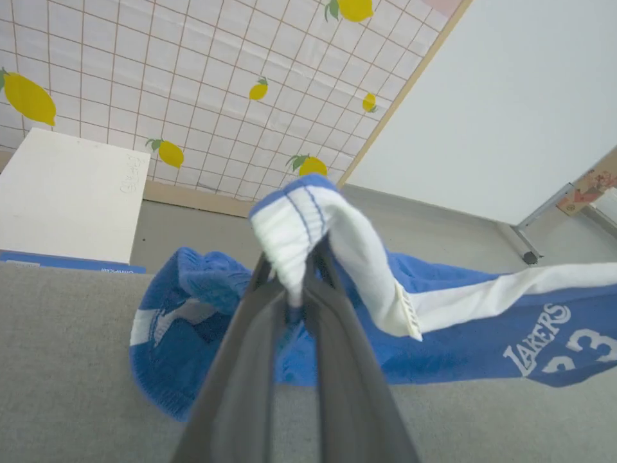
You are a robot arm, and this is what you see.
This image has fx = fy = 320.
distance from camera to the surface at (17, 98)? I need it in m. Answer: 0.498 m
Give me the range from the camera to the surface at (524, 211). I need it in m. Answer: 1.503 m
Please estimate how far the surface at (17, 98) lies from the surface at (443, 157). I need it in m. Answer: 1.169 m
